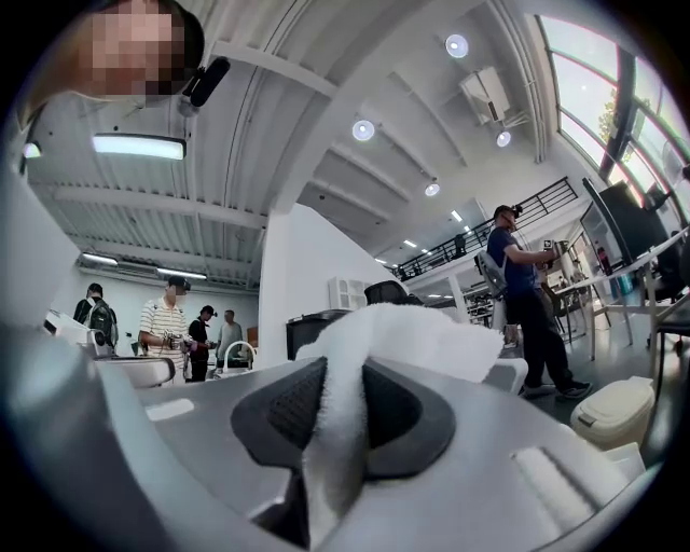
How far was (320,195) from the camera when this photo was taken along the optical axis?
569.7 centimetres

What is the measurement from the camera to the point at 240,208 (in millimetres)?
2088

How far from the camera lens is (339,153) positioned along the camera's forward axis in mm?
4396

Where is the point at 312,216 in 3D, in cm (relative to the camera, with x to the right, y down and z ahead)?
(-71.1, -134.1, 354.1)

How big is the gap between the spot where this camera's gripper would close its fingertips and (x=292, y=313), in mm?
2547

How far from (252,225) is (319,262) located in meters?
1.419

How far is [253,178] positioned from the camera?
5.519 ft

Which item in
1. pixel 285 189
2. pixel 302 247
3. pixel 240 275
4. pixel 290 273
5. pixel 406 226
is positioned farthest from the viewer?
pixel 406 226

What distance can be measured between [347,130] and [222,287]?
570.4cm

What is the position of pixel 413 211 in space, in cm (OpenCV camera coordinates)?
(302.6, -273.6, 645.6)

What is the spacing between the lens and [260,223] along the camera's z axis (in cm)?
225.0

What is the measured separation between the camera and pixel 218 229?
238.8cm

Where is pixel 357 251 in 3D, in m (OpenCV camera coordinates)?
(0.350, -0.586, 4.037)

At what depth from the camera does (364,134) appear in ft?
10.377

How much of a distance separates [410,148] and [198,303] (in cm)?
774.3

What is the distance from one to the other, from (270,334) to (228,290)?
11.670ft

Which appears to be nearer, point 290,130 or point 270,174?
point 290,130

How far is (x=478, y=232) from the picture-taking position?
4560 millimetres

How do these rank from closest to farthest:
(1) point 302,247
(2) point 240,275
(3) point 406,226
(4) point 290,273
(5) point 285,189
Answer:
(5) point 285,189 < (4) point 290,273 < (1) point 302,247 < (2) point 240,275 < (3) point 406,226

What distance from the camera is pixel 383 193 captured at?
20.343ft

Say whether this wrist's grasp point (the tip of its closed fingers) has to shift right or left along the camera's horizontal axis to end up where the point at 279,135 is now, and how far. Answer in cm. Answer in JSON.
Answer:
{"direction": "left", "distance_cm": 63.4}

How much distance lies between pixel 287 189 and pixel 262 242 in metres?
1.252

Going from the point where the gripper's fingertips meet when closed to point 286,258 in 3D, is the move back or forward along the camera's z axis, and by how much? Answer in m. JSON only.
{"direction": "forward", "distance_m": 1.713}

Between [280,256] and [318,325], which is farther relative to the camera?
[280,256]

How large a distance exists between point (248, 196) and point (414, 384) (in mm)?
2552

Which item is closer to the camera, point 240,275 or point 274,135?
point 274,135

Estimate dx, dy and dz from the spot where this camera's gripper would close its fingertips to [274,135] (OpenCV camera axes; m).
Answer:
(-0.688, -1.463, 1.159)
